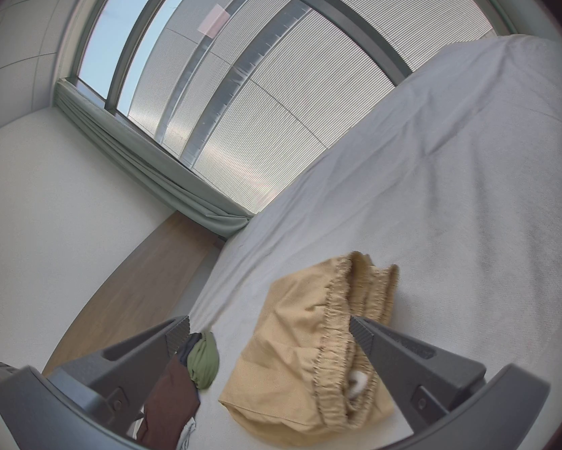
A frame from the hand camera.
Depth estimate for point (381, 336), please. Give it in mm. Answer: Its depth is about 63 millimeters.
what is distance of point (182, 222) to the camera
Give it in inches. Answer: It's roughly 46.8 inches from the lens.
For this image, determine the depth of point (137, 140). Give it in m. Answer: About 0.932 meters from the camera.
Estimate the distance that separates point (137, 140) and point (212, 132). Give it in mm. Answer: I'd say 570 millimeters.
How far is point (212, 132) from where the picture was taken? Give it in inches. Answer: It's 39.5 inches away.
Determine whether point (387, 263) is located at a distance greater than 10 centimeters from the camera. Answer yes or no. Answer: yes
